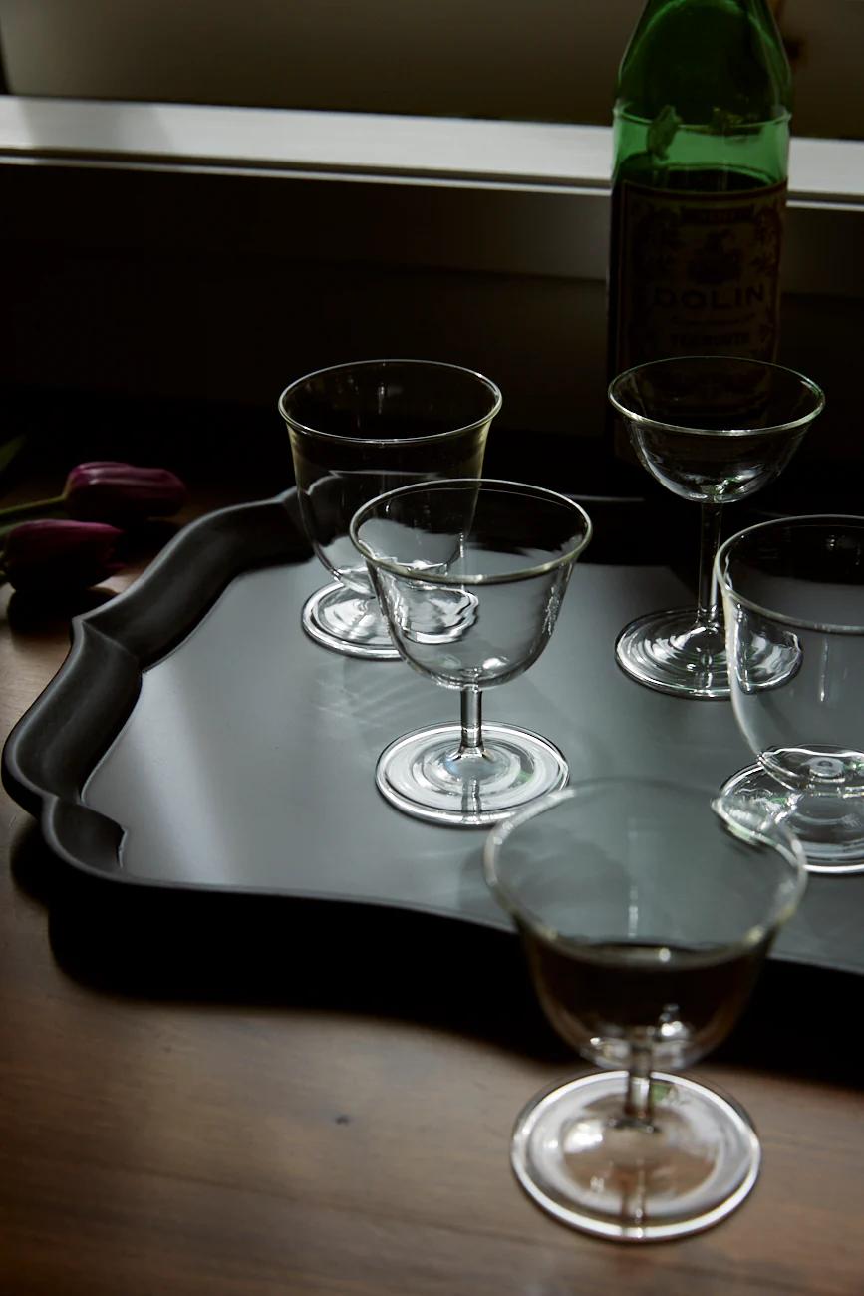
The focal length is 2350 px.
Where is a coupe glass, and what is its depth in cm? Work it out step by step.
Position in the image: (640, 993)
Endpoints: (632, 1238), (648, 783)
Apparent size = sqrt((648 - 632)^2 + (1238 - 783)^2) = 455 px
Real size ≈ 12.9 cm
Depth = focal length * real size / apparent size = 2350 * 12.9 / 455 = 66.6 cm
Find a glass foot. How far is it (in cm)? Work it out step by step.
Position in the image: (635, 1156)
Endpoints: (510, 1151), (756, 1164)
Apparent size = sqrt((756 - 510)^2 + (1164 - 1151)^2) = 246 px
Real size ≈ 6.9 cm
Depth = focal length * real size / apparent size = 2350 * 6.9 / 246 = 65.9 cm
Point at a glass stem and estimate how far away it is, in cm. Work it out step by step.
Position in the image: (708, 566)
Endpoints: (707, 626), (710, 500)
Apparent size = sqrt((710 - 707)^2 + (626 - 500)^2) = 126 px
Real size ≈ 4.9 cm
Depth = focal length * real size / apparent size = 2350 * 4.9 / 126 = 91.4 cm
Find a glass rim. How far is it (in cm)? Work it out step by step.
Position in the image: (579, 946)
Endpoints: (483, 855), (804, 889)
Apparent size = sqrt((804 - 483)^2 + (889 - 855)^2) = 323 px
Real size ≈ 8.6 cm
Depth = focal length * real size / apparent size = 2350 * 8.6 / 323 = 62.6 cm
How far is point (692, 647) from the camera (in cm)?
89.1
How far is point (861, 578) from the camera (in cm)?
86.0
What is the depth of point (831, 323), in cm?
103.7
